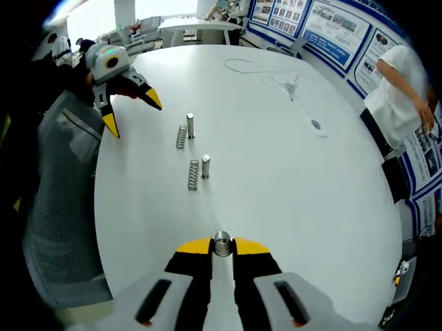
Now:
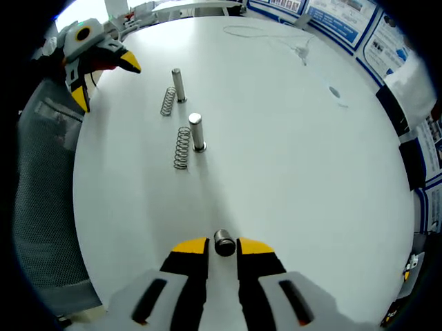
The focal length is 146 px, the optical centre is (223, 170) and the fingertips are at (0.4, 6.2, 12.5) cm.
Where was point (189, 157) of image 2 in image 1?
[198, 182]
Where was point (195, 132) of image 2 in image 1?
[204, 166]
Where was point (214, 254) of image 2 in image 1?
[216, 255]
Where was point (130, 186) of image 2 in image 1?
[152, 201]
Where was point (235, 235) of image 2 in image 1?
[233, 236]
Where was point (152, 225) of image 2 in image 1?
[168, 231]
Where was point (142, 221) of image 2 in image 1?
[160, 228]
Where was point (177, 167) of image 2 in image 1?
[189, 189]
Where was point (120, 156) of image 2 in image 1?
[143, 177]
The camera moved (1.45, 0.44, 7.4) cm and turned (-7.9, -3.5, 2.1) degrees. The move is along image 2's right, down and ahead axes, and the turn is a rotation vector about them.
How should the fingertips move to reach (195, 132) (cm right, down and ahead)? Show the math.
Match in image 1: (204, 166)
Lens distortion: too large to triangulate
Depth by eye: about 13.6 cm
Right of the camera: about -2.7 cm
Down from the camera: about -3.7 cm
Offset = (right, down, depth) - fingertips = (-2.7, -3.7, 13.6) - (0.4, 6.2, 12.5) = (-3.1, -9.9, 1.1) cm
Between the fingers? no
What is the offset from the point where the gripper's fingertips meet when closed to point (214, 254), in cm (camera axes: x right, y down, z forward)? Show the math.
Match in image 1: (216, 255)
Lens distortion: too large to triangulate
Depth by eye: about 14.0 cm
Right of the camera: about -1.0 cm
Down from the camera: about 9.3 cm
Offset = (right, down, depth) - fingertips = (-1.0, 9.3, 14.0) - (0.4, 6.2, 12.5) = (-1.4, 3.1, 1.5) cm
Between the fingers? no
